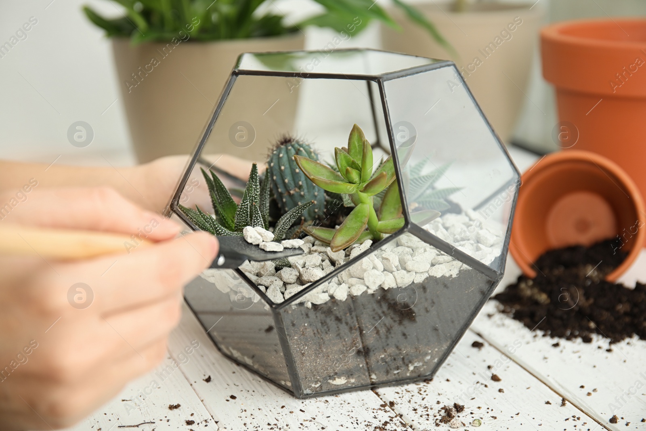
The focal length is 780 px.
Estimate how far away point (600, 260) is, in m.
0.539
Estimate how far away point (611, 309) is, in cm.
48.4
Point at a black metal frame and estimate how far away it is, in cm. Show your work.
Position in the image: (407, 219)
Endpoints: (314, 51), (391, 384)
Size in the image = sqrt((391 - 314)**2 + (384 - 51)**2) = 342 px
Real size ~ 16.9 cm
Depth = focal length * real size / size in the image = 780 * 16.9 / 342 = 38.5 cm
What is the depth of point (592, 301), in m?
0.490
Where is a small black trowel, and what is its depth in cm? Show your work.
Position in the image: (245, 253)
Endpoints: (218, 253), (303, 252)
Size in the image = sqrt((303 - 218)**2 + (253 - 252)**2) = 85 px
Real size ~ 4.0 cm
Depth = focal length * real size / size in the image = 780 * 4.0 / 85 = 36.7 cm
